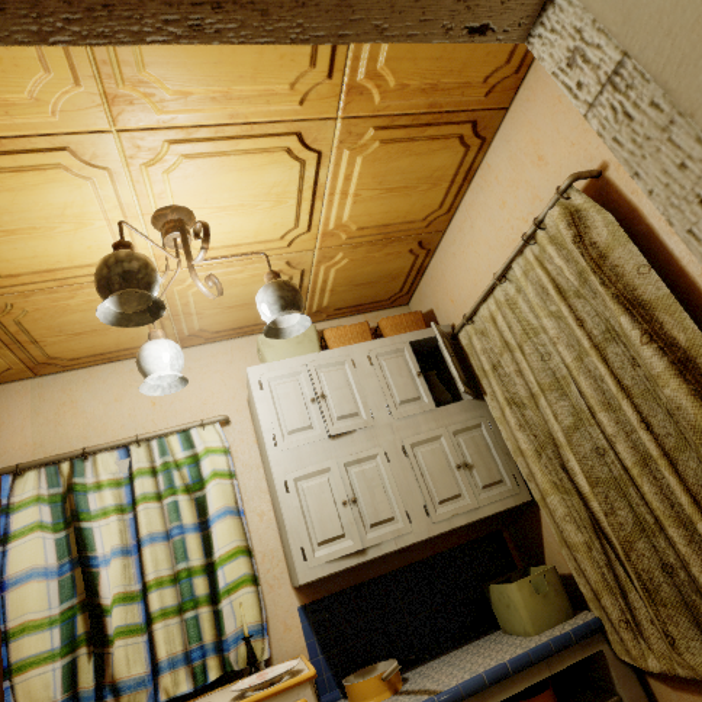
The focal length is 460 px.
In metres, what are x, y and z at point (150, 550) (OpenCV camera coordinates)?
(-1.04, 1.03, 2.45)

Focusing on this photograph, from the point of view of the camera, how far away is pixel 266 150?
1881 millimetres

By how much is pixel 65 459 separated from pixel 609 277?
276 cm

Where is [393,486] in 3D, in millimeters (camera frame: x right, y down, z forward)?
(219, 691, 2413)

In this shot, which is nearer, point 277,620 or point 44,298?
point 44,298

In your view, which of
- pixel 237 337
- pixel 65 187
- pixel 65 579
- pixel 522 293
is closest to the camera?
pixel 65 187

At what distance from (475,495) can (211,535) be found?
4.63 feet

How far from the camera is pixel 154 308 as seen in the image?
156 centimetres

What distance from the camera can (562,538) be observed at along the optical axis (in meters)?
2.24

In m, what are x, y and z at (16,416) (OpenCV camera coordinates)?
(-1.93, 0.38, 2.71)

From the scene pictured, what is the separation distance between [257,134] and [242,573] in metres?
2.12

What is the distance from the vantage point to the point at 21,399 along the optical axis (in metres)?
2.75

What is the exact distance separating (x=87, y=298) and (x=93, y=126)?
3.35ft

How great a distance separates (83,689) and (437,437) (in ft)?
6.71

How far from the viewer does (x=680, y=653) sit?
1688mm

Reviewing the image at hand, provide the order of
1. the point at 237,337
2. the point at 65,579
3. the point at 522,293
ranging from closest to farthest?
the point at 522,293
the point at 65,579
the point at 237,337

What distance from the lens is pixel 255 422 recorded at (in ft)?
8.92

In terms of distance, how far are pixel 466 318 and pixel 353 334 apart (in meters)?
0.72

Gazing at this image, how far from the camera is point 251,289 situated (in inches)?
107

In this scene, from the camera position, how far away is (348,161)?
2.08m

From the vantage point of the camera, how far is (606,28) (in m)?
0.68

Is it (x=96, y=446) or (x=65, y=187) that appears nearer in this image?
(x=65, y=187)

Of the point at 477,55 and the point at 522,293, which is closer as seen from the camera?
the point at 477,55
